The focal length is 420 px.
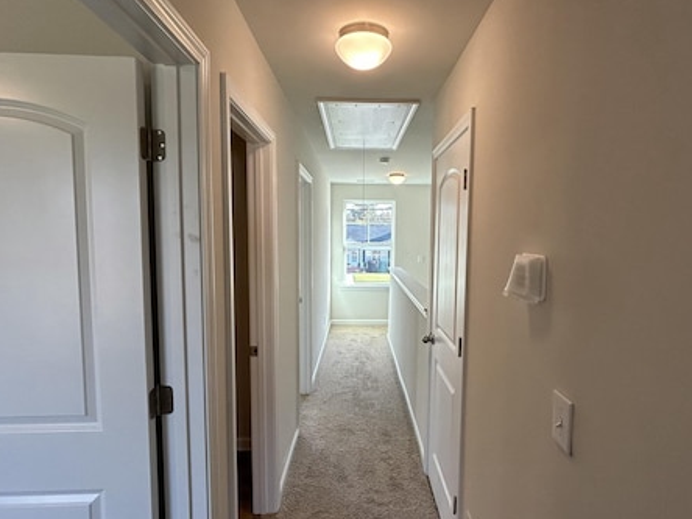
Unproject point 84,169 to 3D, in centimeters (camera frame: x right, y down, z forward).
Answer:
(-72, -25, 119)

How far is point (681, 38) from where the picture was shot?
60cm

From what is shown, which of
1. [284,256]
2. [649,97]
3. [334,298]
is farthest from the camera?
[334,298]

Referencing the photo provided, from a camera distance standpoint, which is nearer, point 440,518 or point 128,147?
point 128,147

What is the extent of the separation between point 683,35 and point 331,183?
6.32 metres

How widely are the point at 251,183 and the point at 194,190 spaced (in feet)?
3.42

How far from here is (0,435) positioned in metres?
1.21

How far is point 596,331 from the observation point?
0.83 metres

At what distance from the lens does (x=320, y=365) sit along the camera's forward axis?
4.88 meters

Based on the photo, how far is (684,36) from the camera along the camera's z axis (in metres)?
0.59

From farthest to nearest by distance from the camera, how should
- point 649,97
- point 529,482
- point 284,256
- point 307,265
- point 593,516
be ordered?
point 307,265 > point 284,256 > point 529,482 > point 593,516 > point 649,97

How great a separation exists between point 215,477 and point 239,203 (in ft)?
6.45

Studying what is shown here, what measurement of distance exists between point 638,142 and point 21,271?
1505 mm

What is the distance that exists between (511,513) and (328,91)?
234cm

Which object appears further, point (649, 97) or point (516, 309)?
point (516, 309)

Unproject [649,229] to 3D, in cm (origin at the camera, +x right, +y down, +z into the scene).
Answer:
(51, -5, 67)

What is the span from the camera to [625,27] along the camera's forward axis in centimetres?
73

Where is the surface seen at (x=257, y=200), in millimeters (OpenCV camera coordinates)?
(-465, -318, 2269)

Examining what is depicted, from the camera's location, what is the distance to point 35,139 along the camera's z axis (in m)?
1.19

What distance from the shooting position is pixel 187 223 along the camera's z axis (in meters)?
1.23

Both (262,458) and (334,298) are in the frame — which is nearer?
(262,458)

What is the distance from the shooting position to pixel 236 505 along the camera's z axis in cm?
159

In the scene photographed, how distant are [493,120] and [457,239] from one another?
2.13ft
